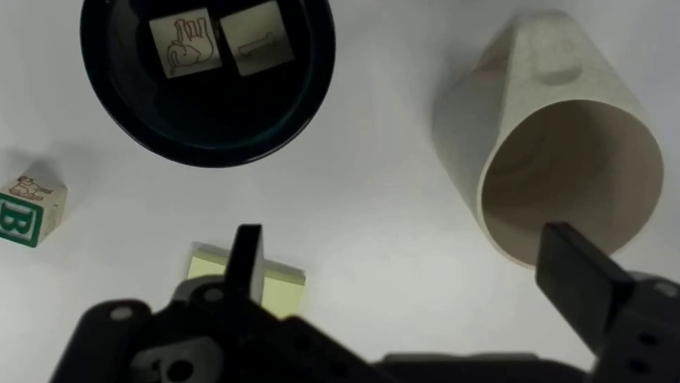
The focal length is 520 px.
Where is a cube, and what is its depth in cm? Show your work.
Location: (30, 200)
Opposite edges: (16, 242), (37, 176)
Size in the image = sqrt((37 - 16)**2 + (242 - 176)**2) = 69 px
Physical size ~ 4.3 cm
Distance from the camera = focal length * physical size / size in the image = 520 * 4.3 / 69 = 32.4 cm
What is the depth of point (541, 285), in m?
0.160
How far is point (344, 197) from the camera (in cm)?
33.4
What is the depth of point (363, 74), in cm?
30.5
